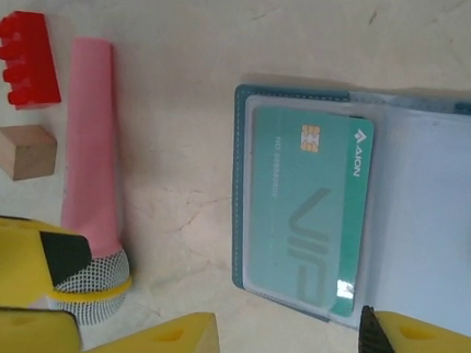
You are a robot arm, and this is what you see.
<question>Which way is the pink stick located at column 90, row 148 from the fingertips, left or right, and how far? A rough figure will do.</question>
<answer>Left: 12 centimetres</answer>
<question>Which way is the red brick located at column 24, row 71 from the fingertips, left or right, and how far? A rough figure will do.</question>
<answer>Left: 18 centimetres</answer>
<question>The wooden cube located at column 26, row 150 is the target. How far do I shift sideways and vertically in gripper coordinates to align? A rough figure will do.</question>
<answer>Left: 19 centimetres, down: 5 centimetres</answer>
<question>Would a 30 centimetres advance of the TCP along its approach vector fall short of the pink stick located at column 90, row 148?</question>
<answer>No</answer>
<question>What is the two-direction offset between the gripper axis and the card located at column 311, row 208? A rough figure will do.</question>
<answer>Right: 1 centimetre, down: 2 centimetres</answer>
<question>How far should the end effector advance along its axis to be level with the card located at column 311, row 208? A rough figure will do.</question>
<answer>9 centimetres</answer>
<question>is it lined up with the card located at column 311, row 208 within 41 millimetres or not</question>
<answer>Yes</answer>
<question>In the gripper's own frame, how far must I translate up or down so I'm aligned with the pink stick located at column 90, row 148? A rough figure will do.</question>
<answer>Down: 3 centimetres</answer>
